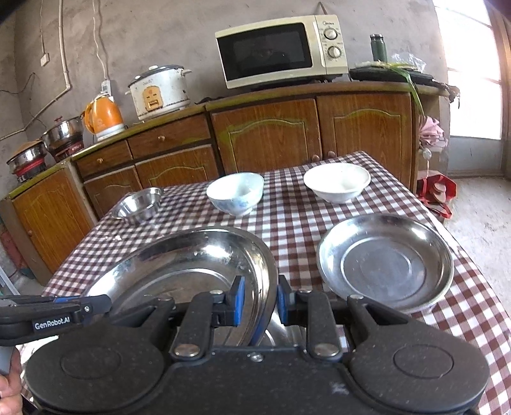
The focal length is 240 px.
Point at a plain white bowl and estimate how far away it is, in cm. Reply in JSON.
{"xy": [242, 199], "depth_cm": 46.7}
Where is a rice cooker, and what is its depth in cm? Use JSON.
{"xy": [158, 91], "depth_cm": 83.3}
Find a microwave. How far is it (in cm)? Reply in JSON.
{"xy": [279, 51], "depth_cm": 68.2}
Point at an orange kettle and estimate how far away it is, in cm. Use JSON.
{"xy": [103, 121], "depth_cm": 90.9}
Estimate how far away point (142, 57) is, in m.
1.030
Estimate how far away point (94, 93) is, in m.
1.143
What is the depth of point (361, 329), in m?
0.066
